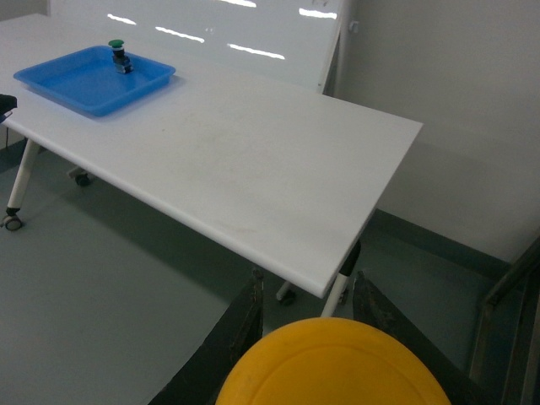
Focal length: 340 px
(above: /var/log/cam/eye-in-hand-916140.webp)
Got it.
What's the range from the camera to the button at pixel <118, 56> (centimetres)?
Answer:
Approximately 84.7 cm
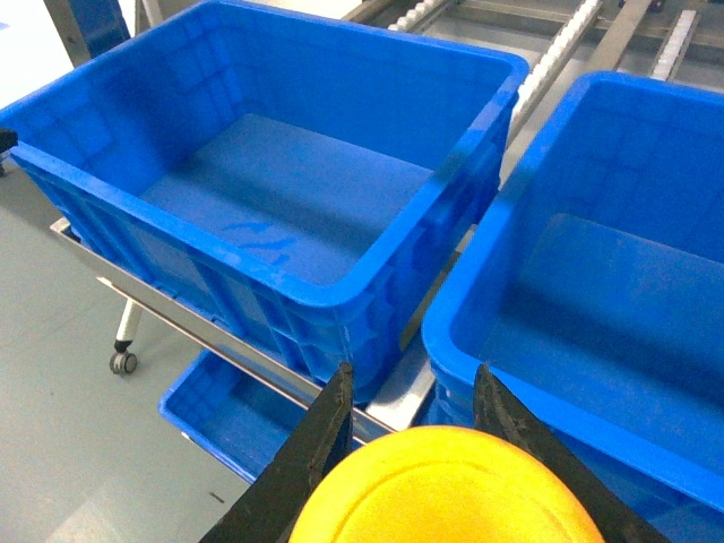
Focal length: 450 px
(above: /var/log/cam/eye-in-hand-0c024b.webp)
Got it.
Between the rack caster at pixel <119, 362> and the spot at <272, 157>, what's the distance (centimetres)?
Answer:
Approximately 94.1 cm
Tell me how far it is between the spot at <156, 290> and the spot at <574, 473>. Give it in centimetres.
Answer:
Approximately 47.0 cm
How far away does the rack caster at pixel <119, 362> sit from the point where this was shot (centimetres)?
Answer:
Approximately 124.7 cm
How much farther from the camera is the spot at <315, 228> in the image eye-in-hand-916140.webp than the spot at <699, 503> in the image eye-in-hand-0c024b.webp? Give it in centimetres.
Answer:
31.1 cm
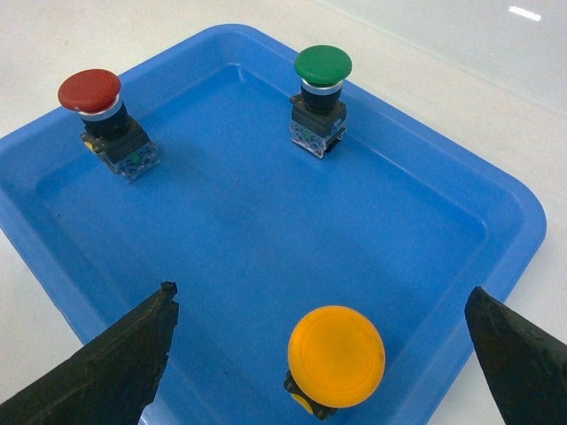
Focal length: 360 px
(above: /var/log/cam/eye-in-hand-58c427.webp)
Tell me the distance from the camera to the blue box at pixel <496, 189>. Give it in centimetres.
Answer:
Approximately 23.6 cm
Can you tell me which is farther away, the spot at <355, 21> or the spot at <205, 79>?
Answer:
The spot at <355, 21>
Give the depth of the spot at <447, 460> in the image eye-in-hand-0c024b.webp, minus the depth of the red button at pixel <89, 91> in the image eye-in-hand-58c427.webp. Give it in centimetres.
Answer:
-15.2 cm
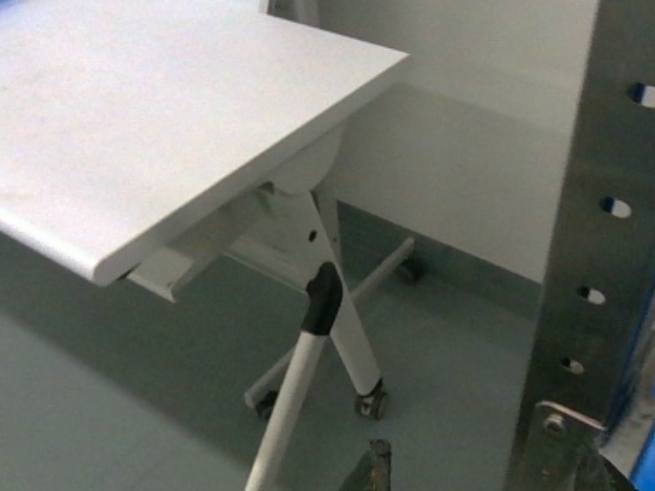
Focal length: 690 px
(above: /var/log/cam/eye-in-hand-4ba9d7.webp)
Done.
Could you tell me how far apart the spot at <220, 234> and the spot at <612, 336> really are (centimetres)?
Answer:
Approximately 62.1 cm
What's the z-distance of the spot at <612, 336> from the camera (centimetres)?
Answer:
Approximately 30.8 cm
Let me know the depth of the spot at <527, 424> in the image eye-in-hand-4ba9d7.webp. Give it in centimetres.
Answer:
Approximately 38.1 cm
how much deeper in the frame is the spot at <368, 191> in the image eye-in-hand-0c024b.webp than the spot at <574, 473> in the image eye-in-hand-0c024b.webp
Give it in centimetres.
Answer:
Approximately 48.2 cm
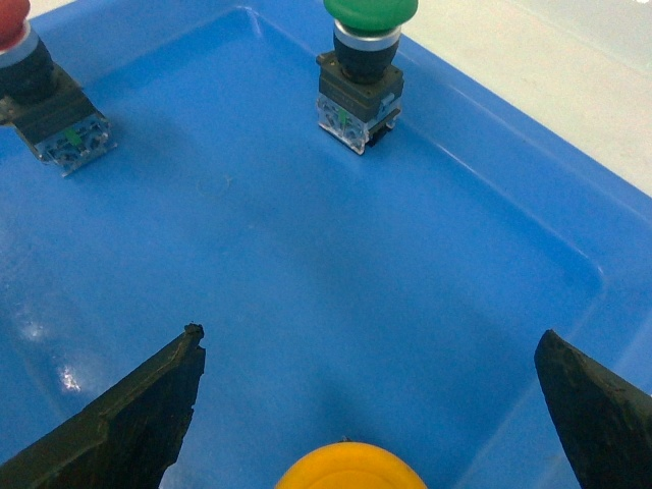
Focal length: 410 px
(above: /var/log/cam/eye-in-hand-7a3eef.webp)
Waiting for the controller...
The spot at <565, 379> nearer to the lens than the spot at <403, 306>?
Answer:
Yes
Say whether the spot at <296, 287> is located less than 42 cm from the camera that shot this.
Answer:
Yes
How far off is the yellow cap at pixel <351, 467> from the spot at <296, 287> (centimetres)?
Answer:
Approximately 10.2 cm
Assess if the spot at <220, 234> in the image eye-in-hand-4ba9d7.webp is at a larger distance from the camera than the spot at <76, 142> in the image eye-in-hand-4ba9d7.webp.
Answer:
Yes
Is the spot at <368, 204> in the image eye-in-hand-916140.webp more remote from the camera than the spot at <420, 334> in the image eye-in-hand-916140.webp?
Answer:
Yes
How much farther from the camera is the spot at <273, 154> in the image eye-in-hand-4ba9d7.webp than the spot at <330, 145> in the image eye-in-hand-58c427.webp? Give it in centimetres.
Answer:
45.2 cm
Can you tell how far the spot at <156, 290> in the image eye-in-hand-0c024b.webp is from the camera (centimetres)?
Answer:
Approximately 46.5 cm
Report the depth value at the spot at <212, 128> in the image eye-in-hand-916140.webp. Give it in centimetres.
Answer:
Approximately 69.6 cm
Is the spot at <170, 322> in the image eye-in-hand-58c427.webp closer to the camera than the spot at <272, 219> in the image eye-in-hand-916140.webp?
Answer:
Yes
